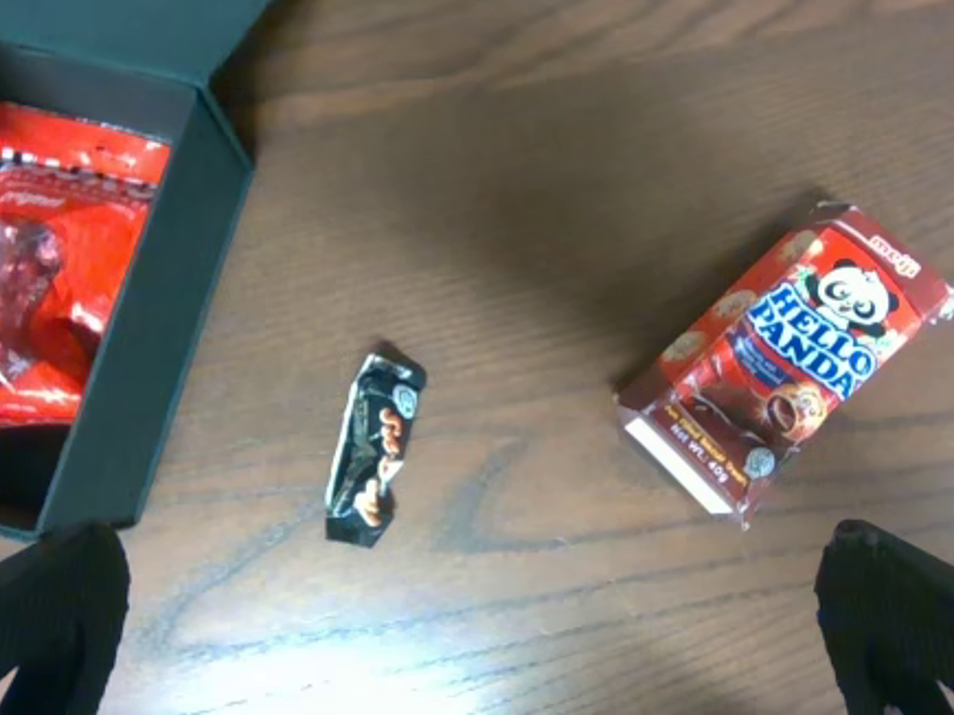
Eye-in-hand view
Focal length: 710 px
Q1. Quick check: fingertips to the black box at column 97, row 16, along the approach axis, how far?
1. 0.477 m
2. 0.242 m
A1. 2.

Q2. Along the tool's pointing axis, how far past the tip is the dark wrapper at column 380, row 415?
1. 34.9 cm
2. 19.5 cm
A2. 2.

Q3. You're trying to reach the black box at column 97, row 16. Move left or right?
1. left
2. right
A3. 1.

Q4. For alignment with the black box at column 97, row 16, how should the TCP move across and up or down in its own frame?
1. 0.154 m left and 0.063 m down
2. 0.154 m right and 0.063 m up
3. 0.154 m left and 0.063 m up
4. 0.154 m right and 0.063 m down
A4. 3.

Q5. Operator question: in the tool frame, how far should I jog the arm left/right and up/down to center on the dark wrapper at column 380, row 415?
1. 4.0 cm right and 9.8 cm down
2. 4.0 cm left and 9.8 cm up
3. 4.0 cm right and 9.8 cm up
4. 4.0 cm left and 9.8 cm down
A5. 4.

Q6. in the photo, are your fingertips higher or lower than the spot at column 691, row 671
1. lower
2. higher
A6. 2.

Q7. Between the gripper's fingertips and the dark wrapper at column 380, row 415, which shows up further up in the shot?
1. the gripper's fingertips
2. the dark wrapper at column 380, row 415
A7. 2.

